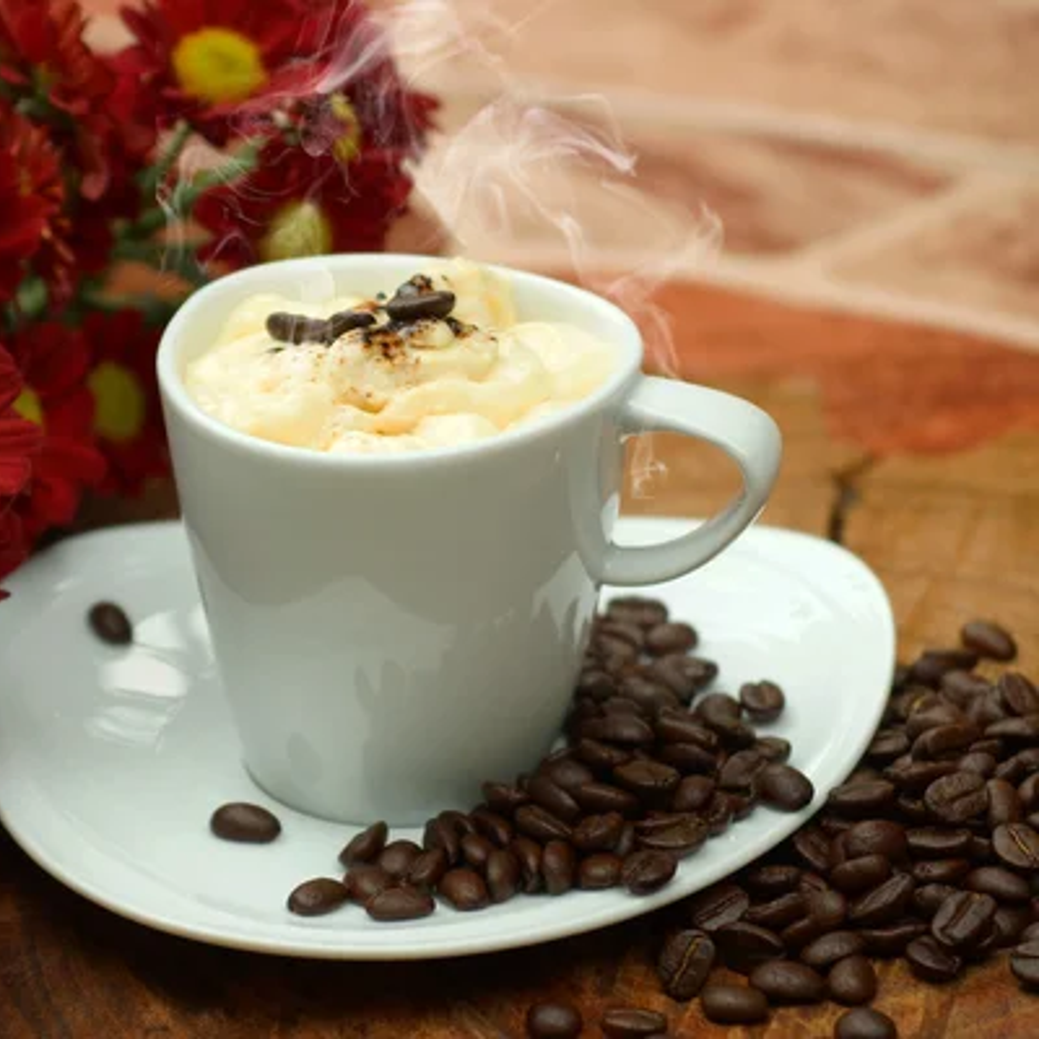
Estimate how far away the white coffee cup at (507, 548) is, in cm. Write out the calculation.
Edges: (166, 442), (782, 442)
True size ≈ 10.1 cm
Apparent size = 782 - 166 = 616 px
Focal length ≈ 3600 px
Depth = focal length · true size / apparent size = 3600 · 10.1 / 616 = 59.0 cm
